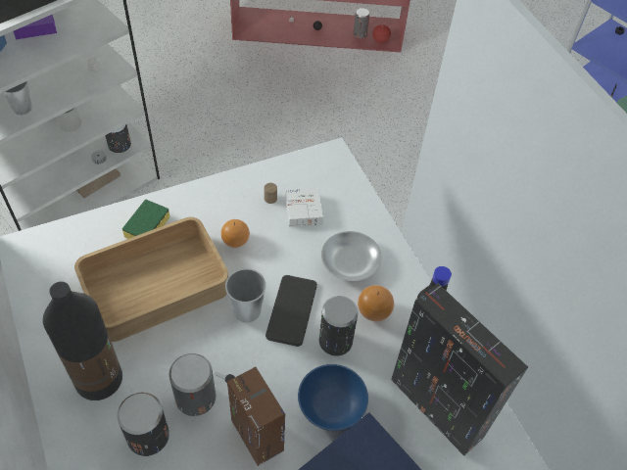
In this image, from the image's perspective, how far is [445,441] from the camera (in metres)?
1.321

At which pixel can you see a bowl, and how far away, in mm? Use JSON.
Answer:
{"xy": [351, 256], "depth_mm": 1548}

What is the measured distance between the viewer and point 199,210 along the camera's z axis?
5.276 ft

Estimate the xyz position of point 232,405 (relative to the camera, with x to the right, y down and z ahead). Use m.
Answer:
(-0.137, 0.290, 1.242)

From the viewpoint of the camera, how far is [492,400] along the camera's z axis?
1124mm

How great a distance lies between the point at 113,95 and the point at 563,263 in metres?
1.703

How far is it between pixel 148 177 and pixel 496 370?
197.9 centimetres

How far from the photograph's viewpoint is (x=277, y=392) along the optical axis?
1362 millimetres

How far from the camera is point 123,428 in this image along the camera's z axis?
47.13 inches

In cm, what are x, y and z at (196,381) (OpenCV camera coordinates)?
(-20.0, 25.0, 124.9)

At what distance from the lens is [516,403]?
1.888 metres

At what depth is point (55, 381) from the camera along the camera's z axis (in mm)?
1355

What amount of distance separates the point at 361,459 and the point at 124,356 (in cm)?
49.0

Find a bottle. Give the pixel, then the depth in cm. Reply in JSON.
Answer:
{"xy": [82, 343], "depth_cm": 117.0}

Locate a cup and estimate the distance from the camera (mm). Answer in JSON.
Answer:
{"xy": [246, 291], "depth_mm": 1455}

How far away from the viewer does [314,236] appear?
1.580 metres

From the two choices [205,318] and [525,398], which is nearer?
[205,318]

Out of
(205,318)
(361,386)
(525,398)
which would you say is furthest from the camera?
(525,398)

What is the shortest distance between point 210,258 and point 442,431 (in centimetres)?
58.2

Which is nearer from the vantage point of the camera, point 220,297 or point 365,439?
point 365,439
